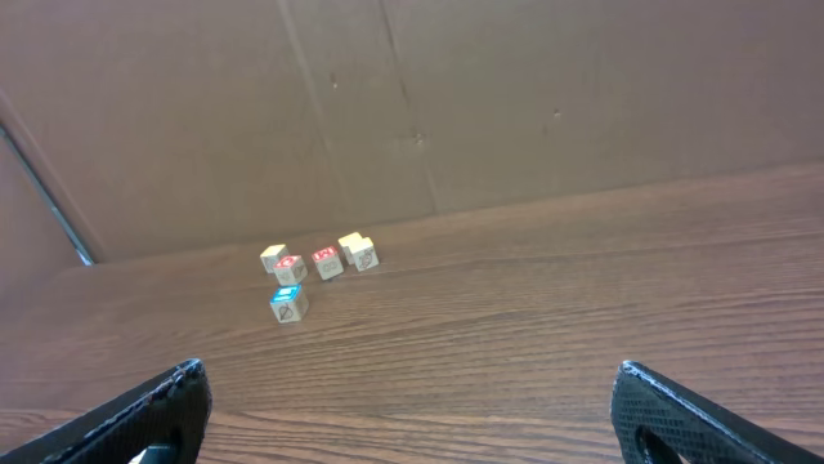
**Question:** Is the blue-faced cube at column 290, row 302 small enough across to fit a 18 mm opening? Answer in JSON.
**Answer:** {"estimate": false}

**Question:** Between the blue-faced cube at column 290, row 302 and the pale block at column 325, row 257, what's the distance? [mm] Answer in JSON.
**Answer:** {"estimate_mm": 91}

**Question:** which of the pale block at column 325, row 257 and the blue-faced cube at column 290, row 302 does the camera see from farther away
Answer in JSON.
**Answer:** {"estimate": "pale block"}

